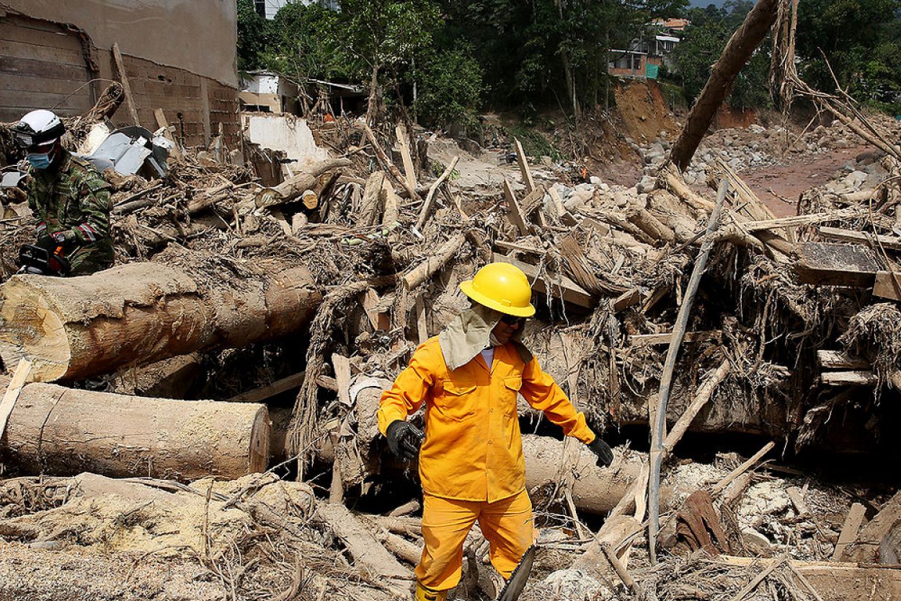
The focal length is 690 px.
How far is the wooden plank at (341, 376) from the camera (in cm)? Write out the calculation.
Opposite edges: (339, 354), (347, 406)
Physical size ≈ 39.1 cm
Apparent size = √((347 - 339)² + (406 - 354)²) = 53 px
Depth = focal length × physical size / apparent size = 690 × 39.1 / 53 = 509.0 cm
